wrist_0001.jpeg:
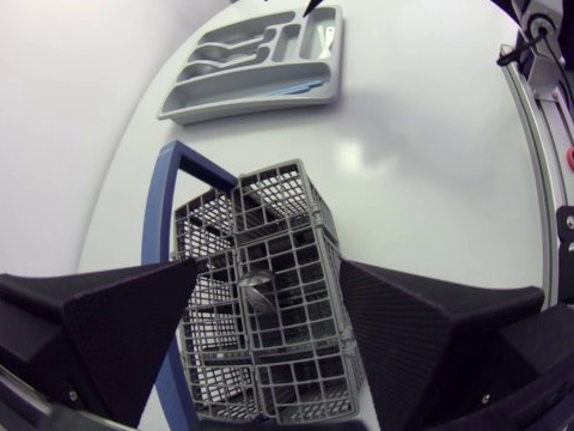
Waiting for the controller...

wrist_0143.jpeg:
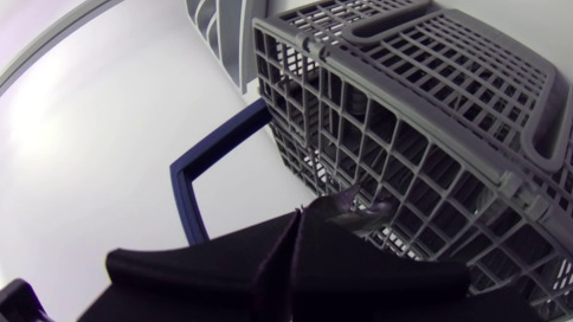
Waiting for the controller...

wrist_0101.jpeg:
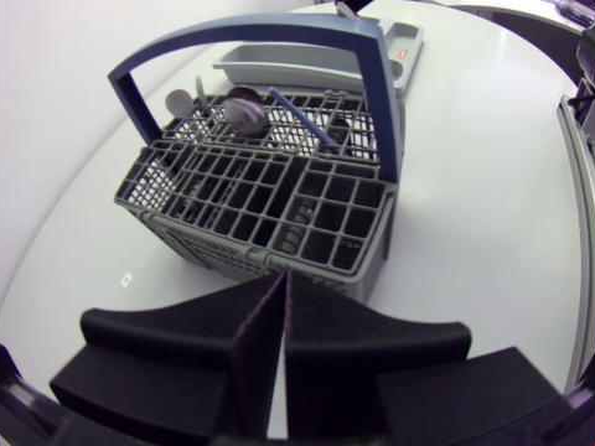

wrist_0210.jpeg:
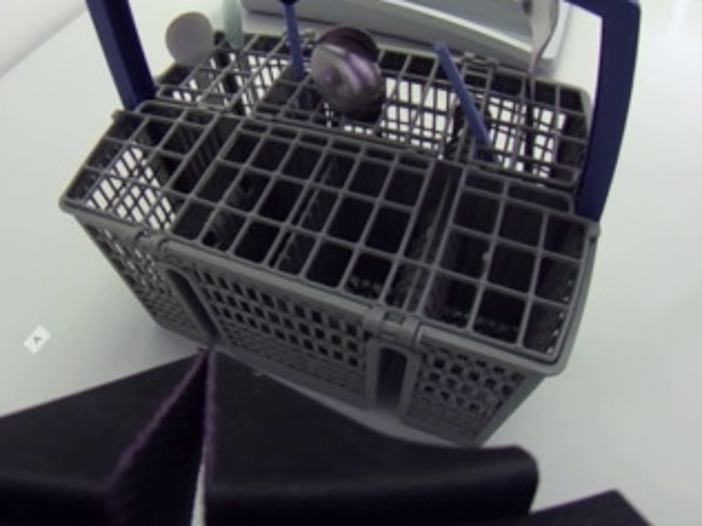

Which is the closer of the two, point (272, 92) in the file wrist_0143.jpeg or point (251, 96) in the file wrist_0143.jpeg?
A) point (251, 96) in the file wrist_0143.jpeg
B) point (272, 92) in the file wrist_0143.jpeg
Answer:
B
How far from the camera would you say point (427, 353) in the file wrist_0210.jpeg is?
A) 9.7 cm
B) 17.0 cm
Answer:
B
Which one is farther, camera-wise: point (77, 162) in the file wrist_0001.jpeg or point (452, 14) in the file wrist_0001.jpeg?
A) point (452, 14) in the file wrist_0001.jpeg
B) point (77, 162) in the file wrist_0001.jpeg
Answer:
B
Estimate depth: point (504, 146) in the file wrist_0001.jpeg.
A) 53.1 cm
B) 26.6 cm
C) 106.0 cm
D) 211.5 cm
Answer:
B
